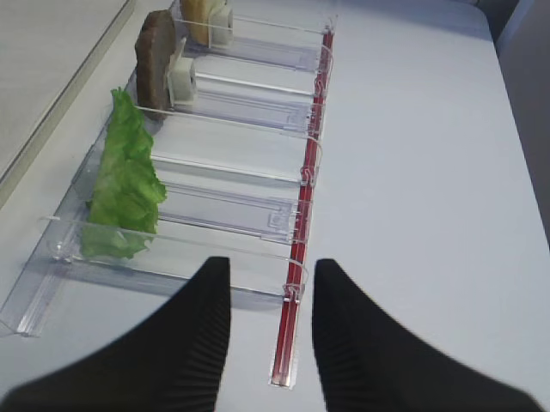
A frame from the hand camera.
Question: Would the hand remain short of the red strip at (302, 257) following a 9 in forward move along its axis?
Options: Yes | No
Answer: No

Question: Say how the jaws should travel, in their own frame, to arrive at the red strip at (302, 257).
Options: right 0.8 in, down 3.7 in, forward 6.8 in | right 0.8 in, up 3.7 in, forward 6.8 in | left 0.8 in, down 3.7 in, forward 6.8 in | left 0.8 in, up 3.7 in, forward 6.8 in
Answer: right 0.8 in, down 3.7 in, forward 6.8 in

